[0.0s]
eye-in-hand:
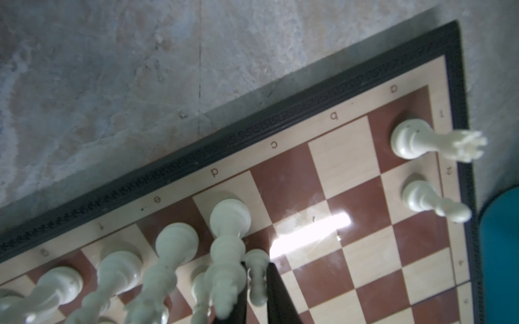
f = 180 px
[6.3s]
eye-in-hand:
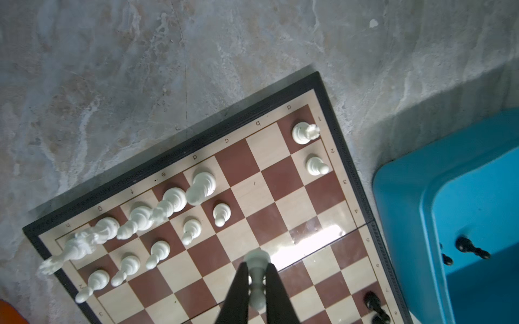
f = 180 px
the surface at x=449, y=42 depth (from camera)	7.1 in
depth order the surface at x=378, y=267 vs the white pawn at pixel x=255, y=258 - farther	The surface at x=378, y=267
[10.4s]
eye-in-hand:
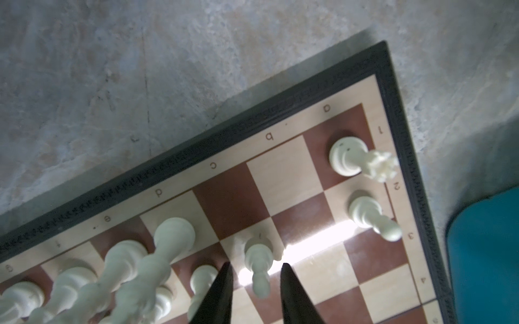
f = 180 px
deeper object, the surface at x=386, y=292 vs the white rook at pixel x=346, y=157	The surface at x=386, y=292
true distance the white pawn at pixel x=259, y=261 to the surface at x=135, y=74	4.4 in
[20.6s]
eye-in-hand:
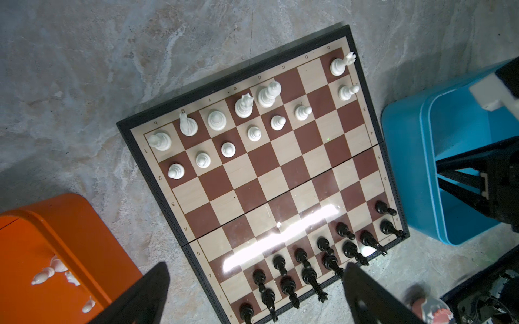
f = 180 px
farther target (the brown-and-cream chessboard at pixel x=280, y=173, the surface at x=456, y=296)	The surface at x=456, y=296
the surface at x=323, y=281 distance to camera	10.0 in
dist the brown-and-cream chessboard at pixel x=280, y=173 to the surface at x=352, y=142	4.1 in
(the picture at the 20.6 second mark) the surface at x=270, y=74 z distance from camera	8.4 in
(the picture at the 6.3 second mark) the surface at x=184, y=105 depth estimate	6.6 in
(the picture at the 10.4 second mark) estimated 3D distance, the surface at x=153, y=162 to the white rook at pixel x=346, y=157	3.7 in
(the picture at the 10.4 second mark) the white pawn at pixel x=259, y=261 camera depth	3.7 in
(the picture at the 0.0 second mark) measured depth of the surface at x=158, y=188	3.5 in
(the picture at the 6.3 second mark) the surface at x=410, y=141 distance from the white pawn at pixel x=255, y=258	7.9 in
